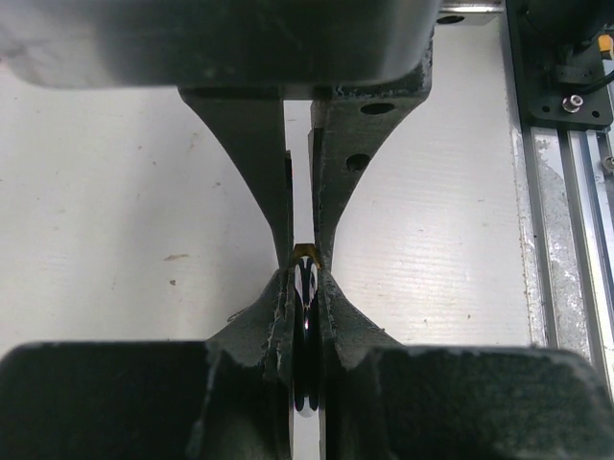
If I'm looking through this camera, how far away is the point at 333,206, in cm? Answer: Approximately 13.9 cm.
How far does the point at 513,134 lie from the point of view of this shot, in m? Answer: Approximately 0.288 m.
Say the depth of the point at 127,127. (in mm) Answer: Approximately 268 mm.
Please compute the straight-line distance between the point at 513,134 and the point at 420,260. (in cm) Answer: Approximately 13.1 cm.
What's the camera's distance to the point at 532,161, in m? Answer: Approximately 0.283 m.
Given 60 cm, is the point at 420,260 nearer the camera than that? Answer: Yes.
